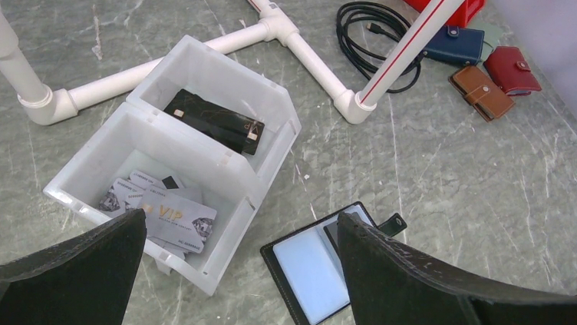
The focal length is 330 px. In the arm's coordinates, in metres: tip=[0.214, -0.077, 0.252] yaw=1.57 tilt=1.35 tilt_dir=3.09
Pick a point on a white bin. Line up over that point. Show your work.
White bin: pixel (143, 140)
Going straight down, the gripper lands at: (202, 282)
Offset right in the image ≈ -0.079 m
Offset up in the image ≈ 0.154 m
Image right, in the arm's axes = (cos(yaw), sin(yaw)) = (cos(1.57), sin(1.57)) = (0.001, 1.000)
Image up, in the arm's axes = (-sin(yaw), cos(yaw)) = (-1.000, 0.001)
Move = offset right * image right + offset up * image up = -0.079 * (0.001, 1.000) + 0.154 * (-1.000, 0.001) = (-0.154, -0.079) m
New position = tip + move = (0.214, -0.077) + (-0.154, -0.079) = (0.060, -0.156) m
Length of the move = sqrt((-0.154)^2 + (-0.079)^2) = 0.173 m
Lined up already (within 0.02 m)? 0.173 >= 0.02, so no
